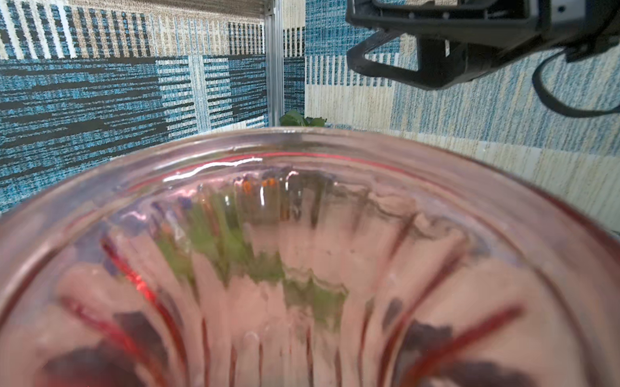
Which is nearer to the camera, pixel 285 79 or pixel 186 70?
pixel 186 70

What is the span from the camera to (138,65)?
15.63 inches

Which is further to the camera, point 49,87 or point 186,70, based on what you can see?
point 186,70

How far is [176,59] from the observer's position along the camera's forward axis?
45.3 centimetres

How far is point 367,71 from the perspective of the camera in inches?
9.41

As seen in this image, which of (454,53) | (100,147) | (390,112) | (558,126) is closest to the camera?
(454,53)

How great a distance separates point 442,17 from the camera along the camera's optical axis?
133 mm

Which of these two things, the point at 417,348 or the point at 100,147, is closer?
the point at 417,348

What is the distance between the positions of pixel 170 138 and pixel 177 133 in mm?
17

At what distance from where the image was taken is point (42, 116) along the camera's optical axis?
1.009 ft

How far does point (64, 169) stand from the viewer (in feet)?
1.13

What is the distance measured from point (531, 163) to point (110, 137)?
0.71m

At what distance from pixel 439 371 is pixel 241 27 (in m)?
0.65

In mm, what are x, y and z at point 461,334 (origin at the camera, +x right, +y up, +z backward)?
(40, -35, -80)

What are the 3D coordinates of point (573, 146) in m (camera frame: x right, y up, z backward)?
(0.406, 0.072, -0.473)

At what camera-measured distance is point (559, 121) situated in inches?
18.43

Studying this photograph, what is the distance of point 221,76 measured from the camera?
55.0 centimetres

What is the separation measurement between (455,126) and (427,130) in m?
0.05

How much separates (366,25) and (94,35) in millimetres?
414

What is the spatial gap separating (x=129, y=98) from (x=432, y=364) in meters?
0.50

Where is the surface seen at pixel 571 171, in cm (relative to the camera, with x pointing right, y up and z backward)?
(41.2, 3.6, -48.5)

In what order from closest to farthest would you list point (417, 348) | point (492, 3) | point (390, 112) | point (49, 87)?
point (417, 348) → point (492, 3) → point (49, 87) → point (390, 112)

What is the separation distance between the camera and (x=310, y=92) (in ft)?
2.17
